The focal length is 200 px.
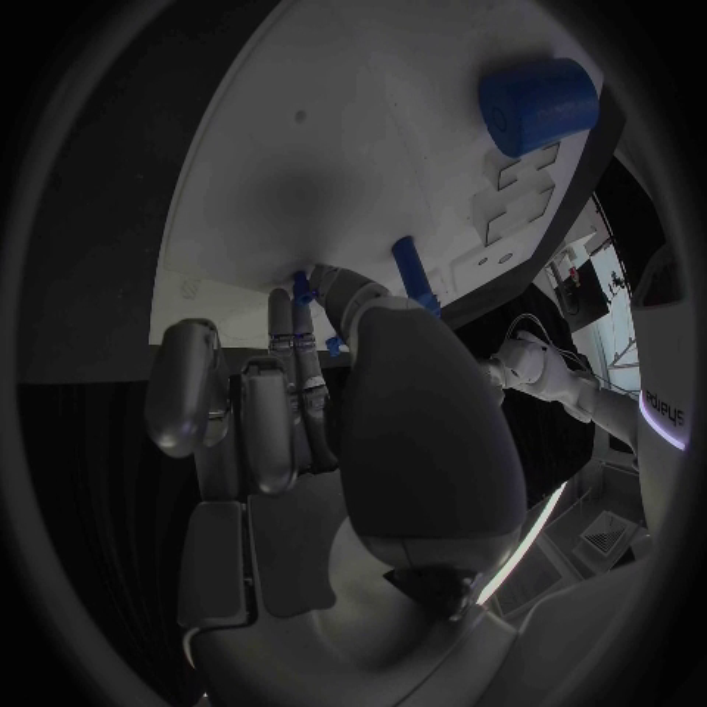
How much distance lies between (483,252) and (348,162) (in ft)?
0.62

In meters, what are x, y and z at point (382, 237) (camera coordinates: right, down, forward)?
(0.021, -0.057, 0.113)

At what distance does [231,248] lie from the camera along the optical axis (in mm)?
78

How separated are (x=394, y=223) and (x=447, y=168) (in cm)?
4.3

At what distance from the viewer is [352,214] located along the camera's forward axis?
3.54 inches

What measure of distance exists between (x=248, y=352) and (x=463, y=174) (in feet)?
0.83

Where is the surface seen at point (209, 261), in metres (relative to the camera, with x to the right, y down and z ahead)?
(-0.066, -0.035, 0.077)

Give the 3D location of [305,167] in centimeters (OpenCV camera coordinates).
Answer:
(-1.6, -5.6, 6.1)

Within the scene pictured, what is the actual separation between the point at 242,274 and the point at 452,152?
128 mm

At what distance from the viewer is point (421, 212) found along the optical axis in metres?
0.10

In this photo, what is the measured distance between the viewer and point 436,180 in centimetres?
9.5

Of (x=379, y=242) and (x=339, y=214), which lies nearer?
(x=339, y=214)

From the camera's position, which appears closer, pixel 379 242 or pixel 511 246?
pixel 379 242

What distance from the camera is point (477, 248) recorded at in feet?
0.58

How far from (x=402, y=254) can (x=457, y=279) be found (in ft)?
0.53

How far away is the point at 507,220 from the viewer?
114 millimetres

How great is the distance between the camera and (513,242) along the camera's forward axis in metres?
0.17

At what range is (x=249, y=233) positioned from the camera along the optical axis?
0.08 meters

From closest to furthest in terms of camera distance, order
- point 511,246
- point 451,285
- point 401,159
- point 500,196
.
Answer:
point 401,159 → point 500,196 → point 511,246 → point 451,285

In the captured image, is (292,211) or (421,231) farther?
(421,231)

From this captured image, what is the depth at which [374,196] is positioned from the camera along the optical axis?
0.277ft

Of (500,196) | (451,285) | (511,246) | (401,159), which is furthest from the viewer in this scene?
(451,285)
